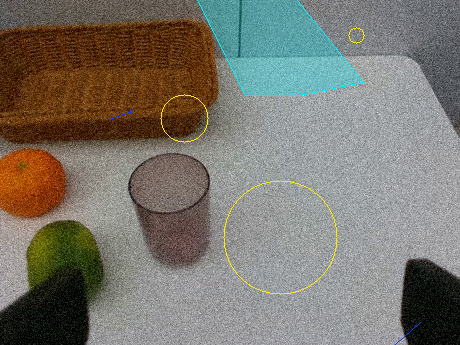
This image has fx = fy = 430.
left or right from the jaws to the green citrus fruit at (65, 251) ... Left
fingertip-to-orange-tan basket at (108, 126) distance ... 43.0 centimeters
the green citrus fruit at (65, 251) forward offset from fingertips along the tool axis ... 21.8 centimeters
